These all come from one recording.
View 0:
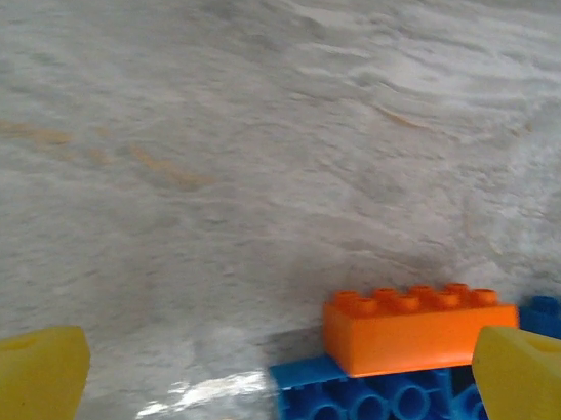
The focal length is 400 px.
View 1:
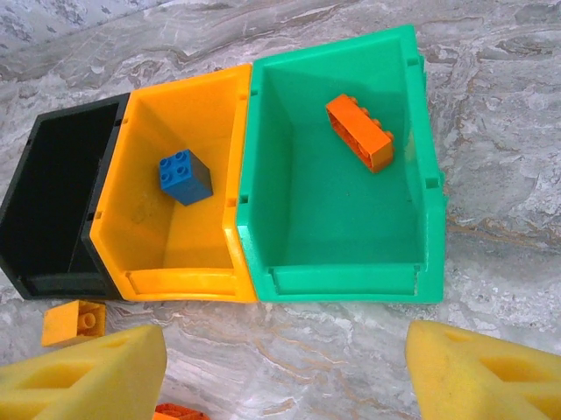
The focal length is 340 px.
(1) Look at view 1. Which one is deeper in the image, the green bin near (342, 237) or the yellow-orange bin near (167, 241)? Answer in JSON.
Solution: {"answer": "yellow-orange bin"}
